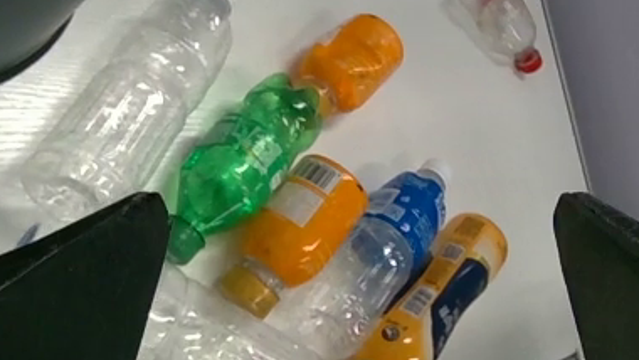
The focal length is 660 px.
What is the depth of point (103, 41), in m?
0.447
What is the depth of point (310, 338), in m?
0.489
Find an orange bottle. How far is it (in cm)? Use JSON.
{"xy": [291, 239], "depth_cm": 44.9}
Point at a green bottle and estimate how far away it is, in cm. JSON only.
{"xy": [232, 172], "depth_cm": 43.4}
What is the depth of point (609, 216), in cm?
12.2
